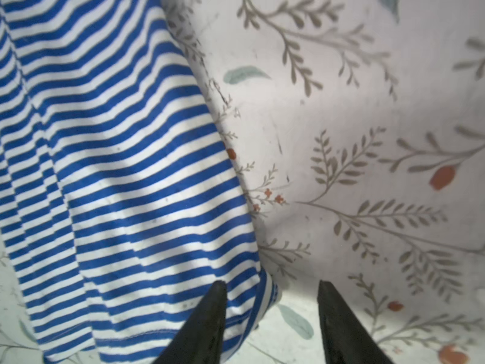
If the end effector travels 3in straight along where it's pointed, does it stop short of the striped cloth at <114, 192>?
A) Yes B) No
B)
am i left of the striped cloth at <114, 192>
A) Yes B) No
B)
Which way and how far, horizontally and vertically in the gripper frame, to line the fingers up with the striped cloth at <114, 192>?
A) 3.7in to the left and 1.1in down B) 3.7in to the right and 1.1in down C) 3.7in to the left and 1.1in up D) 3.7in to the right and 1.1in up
C)
